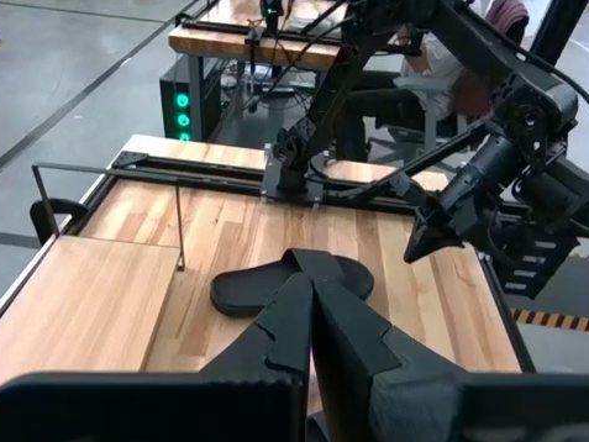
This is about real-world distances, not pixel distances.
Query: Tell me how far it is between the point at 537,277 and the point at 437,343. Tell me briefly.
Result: About 0.452 m.
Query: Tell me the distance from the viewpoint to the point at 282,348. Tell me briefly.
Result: Estimated at 0.065 m.
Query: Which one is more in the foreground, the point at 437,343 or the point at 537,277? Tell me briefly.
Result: That's the point at 437,343.
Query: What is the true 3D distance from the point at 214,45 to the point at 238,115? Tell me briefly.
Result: About 1.150 m apart.
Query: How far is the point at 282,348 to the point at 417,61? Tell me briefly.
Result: I'd say 2.144 m.
